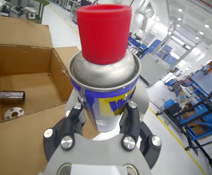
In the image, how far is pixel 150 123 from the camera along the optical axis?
5.698ft

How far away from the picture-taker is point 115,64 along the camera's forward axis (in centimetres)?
6.5

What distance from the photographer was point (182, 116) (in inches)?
94.29

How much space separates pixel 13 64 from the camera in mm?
311

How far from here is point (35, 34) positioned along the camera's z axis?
0.33 m

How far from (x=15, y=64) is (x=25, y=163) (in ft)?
1.32

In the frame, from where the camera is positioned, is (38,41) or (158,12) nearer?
(38,41)

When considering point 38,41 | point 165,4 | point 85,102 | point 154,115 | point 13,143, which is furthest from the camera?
point 165,4

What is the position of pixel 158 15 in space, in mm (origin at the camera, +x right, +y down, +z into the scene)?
(3122, -4244, 4644)

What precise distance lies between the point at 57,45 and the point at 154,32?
18.475 ft

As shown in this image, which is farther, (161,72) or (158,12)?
(158,12)

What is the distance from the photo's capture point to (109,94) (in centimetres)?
6.6

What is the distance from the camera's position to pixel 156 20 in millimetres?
4807

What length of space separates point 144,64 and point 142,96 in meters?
3.55

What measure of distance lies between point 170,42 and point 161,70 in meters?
1.20

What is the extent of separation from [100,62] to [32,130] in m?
0.21

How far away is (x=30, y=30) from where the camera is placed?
314 millimetres

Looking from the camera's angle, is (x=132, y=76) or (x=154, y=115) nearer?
(x=132, y=76)

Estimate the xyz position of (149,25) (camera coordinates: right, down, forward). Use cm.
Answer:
(264.1, -379.1, 496.9)

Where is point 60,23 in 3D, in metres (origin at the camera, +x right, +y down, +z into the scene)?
(-1.677, -2.345, 2.761)

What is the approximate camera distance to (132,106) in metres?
0.09

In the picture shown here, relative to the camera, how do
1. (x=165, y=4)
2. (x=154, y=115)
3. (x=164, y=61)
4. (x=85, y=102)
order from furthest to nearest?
1. (x=165, y=4)
2. (x=164, y=61)
3. (x=154, y=115)
4. (x=85, y=102)

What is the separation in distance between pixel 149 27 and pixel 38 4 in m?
5.99
